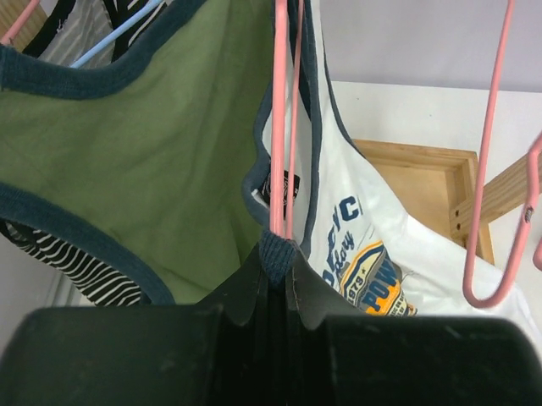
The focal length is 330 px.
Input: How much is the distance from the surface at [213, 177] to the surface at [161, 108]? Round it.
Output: About 12 cm
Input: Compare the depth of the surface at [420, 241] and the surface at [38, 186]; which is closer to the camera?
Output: The surface at [38, 186]
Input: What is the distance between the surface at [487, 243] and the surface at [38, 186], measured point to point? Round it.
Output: About 54 cm
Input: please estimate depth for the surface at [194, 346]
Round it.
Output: About 3 cm
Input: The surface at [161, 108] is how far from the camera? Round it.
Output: About 24 cm
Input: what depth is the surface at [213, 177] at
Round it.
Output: About 35 cm
